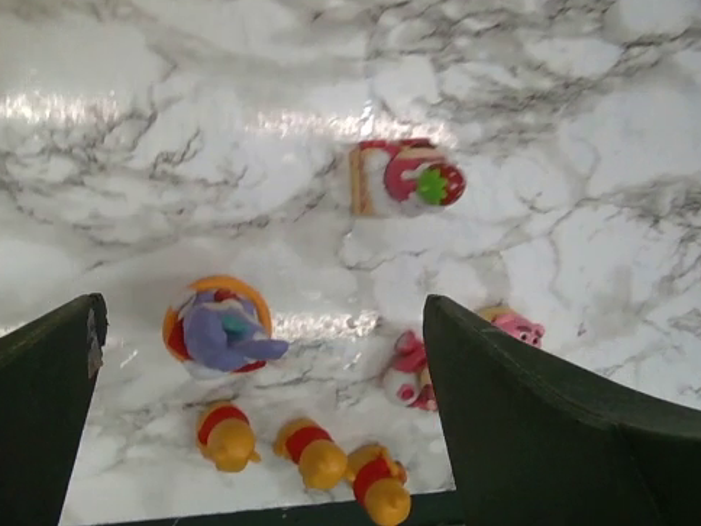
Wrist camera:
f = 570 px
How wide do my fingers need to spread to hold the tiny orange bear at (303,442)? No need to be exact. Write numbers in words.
two centimetres

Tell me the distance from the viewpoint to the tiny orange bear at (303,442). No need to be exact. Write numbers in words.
thirty-one centimetres

